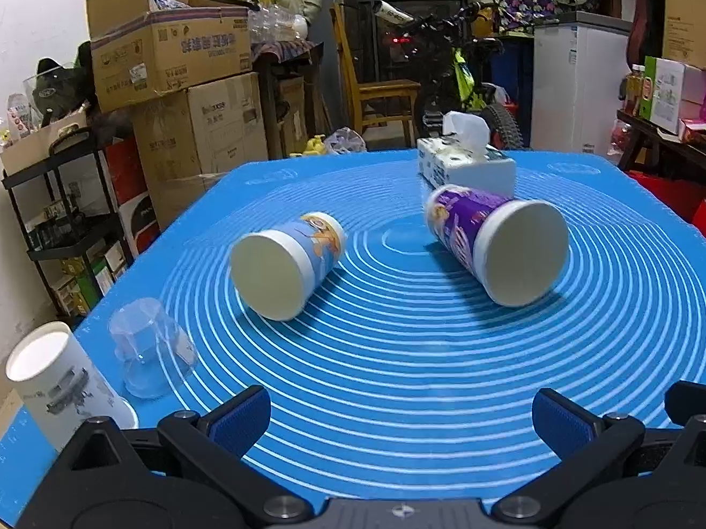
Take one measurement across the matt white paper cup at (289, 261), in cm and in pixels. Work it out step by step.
Actual size: about 6.2 cm
Opposite edges: (251, 233), (320, 284)
Apparent size = sqrt((320 - 251)^2 + (284 - 233)^2) = 86 px
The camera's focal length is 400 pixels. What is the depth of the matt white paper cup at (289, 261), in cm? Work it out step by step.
Distance = focal length * actual size / apparent size = 400 * 6.2 / 86 = 28.8 cm
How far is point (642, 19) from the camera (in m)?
0.909
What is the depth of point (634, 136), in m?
1.098
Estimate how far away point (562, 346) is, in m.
0.256
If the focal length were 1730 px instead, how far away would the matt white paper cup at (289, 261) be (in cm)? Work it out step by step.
Distance = focal length * actual size / apparent size = 1730 * 6.2 / 86 = 124.7 cm
